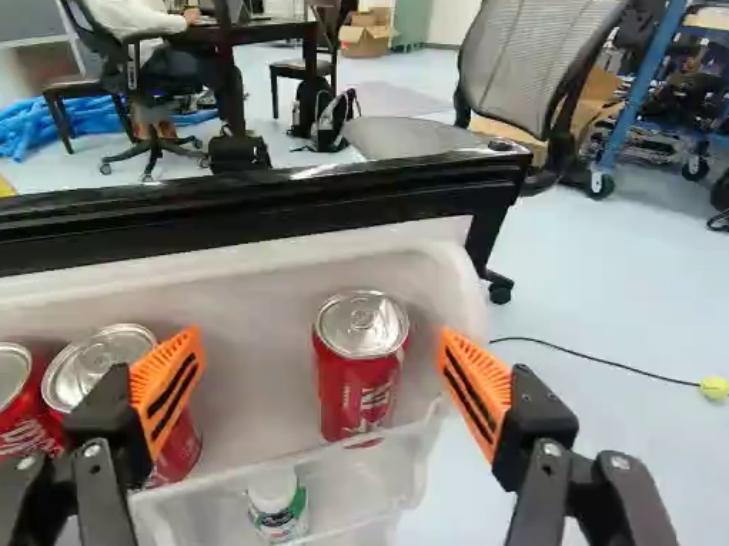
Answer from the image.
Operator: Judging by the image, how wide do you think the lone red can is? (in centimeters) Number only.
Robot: 5.1
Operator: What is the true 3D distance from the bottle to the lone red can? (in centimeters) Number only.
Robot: 17.1
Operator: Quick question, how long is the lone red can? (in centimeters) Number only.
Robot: 8.7
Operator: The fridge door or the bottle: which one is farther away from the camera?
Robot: bottle
